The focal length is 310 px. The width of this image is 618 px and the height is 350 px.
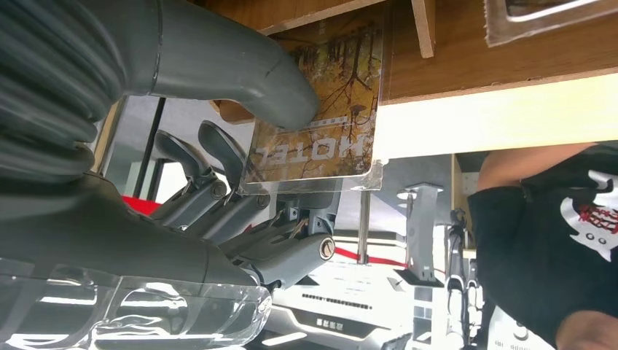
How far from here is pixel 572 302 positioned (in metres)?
0.619

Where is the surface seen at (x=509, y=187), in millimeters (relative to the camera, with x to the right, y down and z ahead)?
(490, 19, 756)

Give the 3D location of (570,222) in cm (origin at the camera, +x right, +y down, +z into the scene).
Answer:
(55.9, 9.1, 66.2)

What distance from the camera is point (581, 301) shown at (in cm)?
61.2

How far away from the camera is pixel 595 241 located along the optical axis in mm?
628

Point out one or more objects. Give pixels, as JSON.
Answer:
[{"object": "card", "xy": [321, 124]}]

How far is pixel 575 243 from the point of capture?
2.119 feet

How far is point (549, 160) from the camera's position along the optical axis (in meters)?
0.681

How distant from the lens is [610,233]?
61.6cm

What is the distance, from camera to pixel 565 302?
0.626 metres

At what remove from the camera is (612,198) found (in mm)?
626
